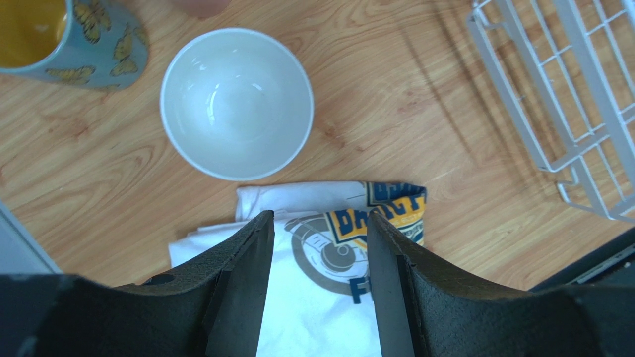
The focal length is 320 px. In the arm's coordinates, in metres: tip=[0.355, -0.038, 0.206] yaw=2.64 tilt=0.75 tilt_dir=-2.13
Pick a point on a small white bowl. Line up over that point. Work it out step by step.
Small white bowl: pixel (236, 93)
Where the gripper would land: (312, 175)
Offset right in the picture: about -0.073 m
Offset up in the picture: about 0.081 m
Picture right, in the arm's axes = (cos(yaw), sin(yaw)) = (cos(2.64), sin(2.64)) = (-0.877, 0.481)
Picture up, in the arm's axes = (-sin(yaw), cos(yaw)) = (-0.481, -0.877)
Move = offset right * picture right + offset up * picture up = -0.073 * (-0.877, 0.481) + 0.081 * (-0.481, -0.877) = (0.025, -0.106) m
New position = tip + move = (0.355, -0.038) + (0.025, -0.106) = (0.380, -0.144) m
Distance to move = sqrt(0.025^2 + (-0.106)^2) = 0.109 m
Lined up before the move (within 0.02 m)? 0.109 >= 0.02, so no
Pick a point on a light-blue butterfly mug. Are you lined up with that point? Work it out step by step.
Light-blue butterfly mug: pixel (73, 41)
Where the gripper would land: (312, 175)
Offset right in the picture: about -0.159 m
Offset up in the picture: about 0.100 m
Picture right, in the arm's axes = (cos(yaw), sin(yaw)) = (cos(2.64), sin(2.64)) = (-0.877, 0.481)
Picture up, in the arm's axes = (-sin(yaw), cos(yaw)) = (-0.481, -0.877)
Move = offset right * picture right + offset up * picture up = -0.159 * (-0.877, 0.481) + 0.100 * (-0.481, -0.877) = (0.091, -0.164) m
New position = tip + move = (0.355, -0.038) + (0.091, -0.164) = (0.446, -0.202) m
Distance to move = sqrt(0.091^2 + (-0.164)^2) = 0.188 m
Lined up (within 0.02 m)? 0.188 >= 0.02, so no
